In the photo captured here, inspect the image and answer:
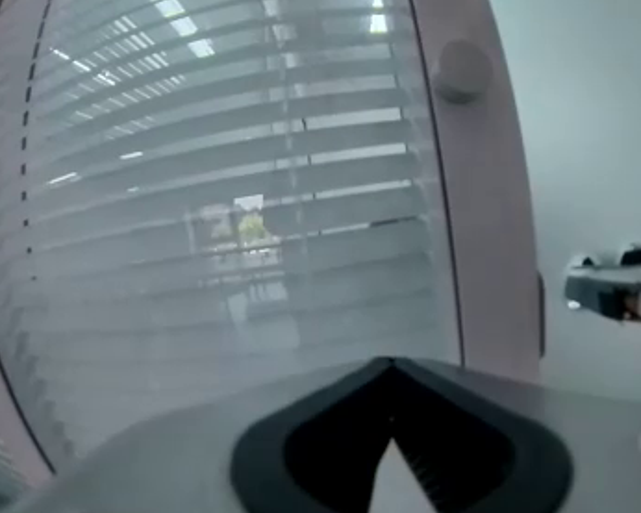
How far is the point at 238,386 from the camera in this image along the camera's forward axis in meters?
0.18

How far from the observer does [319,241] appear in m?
0.16

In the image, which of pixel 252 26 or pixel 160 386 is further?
pixel 160 386

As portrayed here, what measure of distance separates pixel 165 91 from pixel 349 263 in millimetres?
156

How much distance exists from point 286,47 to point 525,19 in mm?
196

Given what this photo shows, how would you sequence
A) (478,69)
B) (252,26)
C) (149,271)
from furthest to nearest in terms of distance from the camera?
(149,271) > (252,26) > (478,69)

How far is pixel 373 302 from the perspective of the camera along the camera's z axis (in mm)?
159

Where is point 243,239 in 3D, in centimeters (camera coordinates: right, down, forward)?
(-4.4, -0.9, 16.1)

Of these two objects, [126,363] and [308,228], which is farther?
[126,363]

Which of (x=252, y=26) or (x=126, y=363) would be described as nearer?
(x=252, y=26)

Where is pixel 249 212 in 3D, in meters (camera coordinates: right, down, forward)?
(-0.041, -0.025, 0.158)

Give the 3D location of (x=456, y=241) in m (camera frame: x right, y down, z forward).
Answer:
(0.075, -0.007, 0.142)

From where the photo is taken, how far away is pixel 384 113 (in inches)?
5.58

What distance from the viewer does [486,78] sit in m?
0.12

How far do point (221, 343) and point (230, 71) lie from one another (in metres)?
0.17

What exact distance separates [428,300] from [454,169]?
78 millimetres

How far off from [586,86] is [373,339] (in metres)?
0.27

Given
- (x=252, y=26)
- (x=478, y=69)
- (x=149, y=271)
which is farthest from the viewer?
(x=149, y=271)

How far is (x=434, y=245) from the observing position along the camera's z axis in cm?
14.9

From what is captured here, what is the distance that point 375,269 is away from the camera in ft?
0.51

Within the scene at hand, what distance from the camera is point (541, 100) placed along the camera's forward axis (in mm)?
151

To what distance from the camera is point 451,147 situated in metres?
0.14
